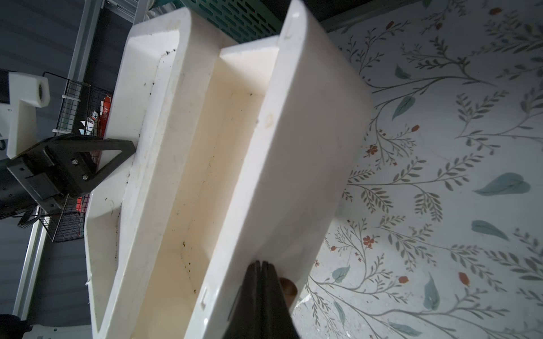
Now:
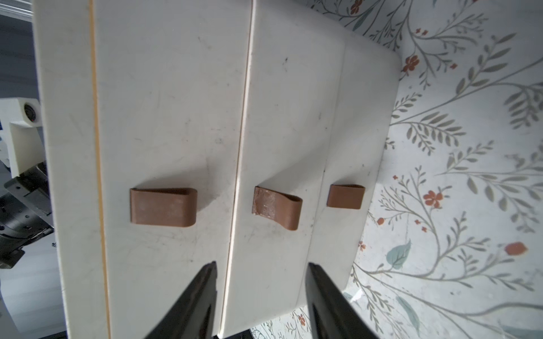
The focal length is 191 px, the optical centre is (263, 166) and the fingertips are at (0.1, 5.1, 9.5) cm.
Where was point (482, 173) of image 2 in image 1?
[396, 233]
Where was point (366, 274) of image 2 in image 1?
[316, 284]
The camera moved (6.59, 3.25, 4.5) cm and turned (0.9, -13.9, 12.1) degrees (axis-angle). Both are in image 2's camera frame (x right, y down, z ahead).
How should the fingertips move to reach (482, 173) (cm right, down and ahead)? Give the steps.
Same point in image 1: (396, 233)
Lens distortion: small, but non-square pixels can throw off triangulation
Depth by eye ≈ 13.3 cm
Right of the camera ≈ 15.4 cm
Down from the camera ≈ 0.5 cm
From the fingertips = (right, down, depth) − fingertips = (15.4, 0.5, 13.3) − (0.1, 5.1, 9.5) = (15.3, -4.6, 3.8) cm
Is that point where the fingertips would close? no
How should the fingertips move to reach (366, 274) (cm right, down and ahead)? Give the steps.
Same point in image 1: (316, 284)
Lens distortion: small, but non-square pixels can throw off triangulation
Depth by eye ≈ 20.7 cm
Right of the camera ≈ 11.3 cm
Down from the camera ≈ 11.0 cm
From the fingertips = (right, down, depth) − fingertips = (11.3, 11.0, 20.7) − (0.1, 5.1, 9.5) = (11.2, 5.9, 11.2) cm
Is that point where the fingertips would close? no
